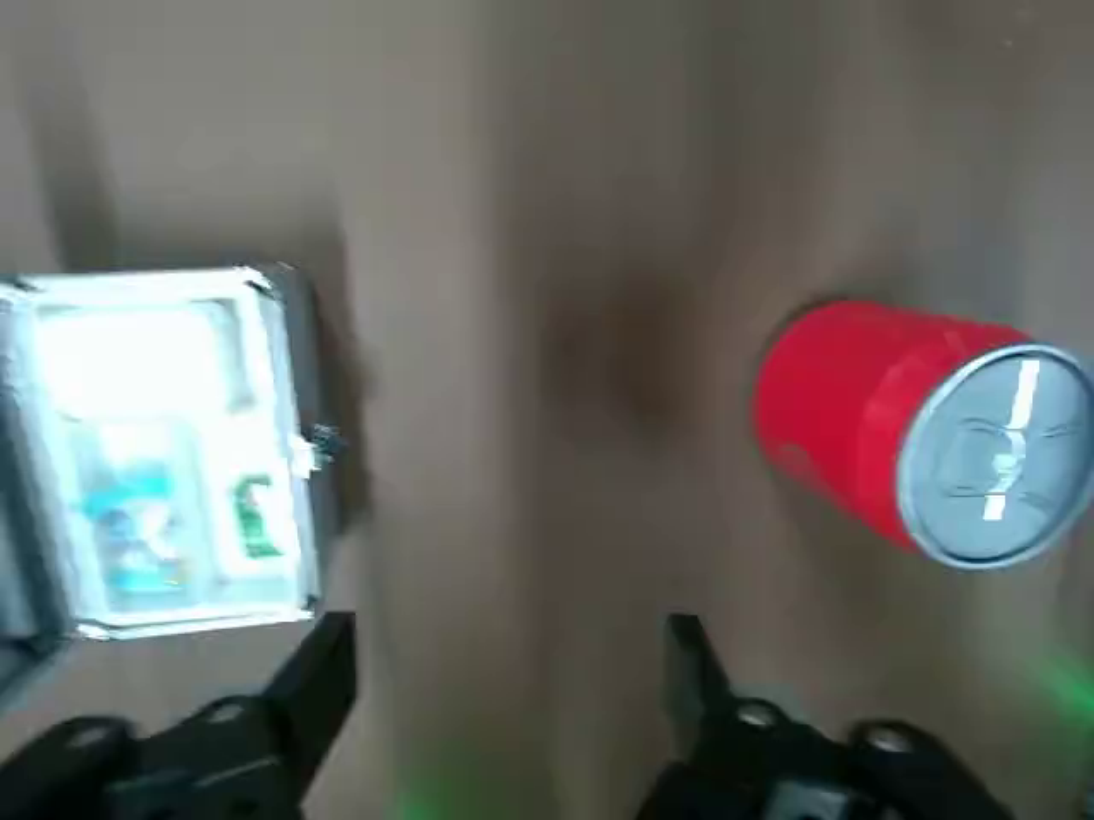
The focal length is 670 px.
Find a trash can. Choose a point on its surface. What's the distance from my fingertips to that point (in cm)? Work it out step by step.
Where the fingertips would meet: pixel (514, 634), depth ~ 15.6 cm
Trash can: pixel (906, 448), depth ~ 44.9 cm
Forward = object depth - fingertip depth = 44.9 - 15.6 = 29.3 cm
Right of the fingertips ~ 25.1 cm
Down from the fingertips ~ -3.1 cm
Distance = sqrt(forward**2 + right**2 + down**2) = sqrt(29.3**2 + 25.1**2 + (-3.1)**2) = 38.7 cm
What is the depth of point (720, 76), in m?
0.55
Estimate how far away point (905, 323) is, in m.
0.49
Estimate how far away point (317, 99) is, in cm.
50.6
